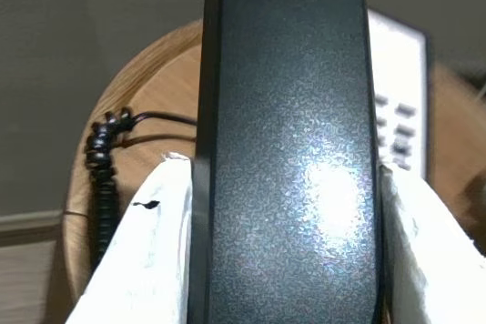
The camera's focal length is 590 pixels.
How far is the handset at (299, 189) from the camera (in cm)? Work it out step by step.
Real span ≈ 3.5 cm
Edge pixels: (197, 189), (376, 189)
Span in the image = 376 - 197 = 179 px
Distance = focal length · real span / span in the image = 590 · 3.5 / 179 = 11.5 cm
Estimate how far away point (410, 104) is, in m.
0.415
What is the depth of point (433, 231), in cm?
10.4
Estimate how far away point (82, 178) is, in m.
0.350
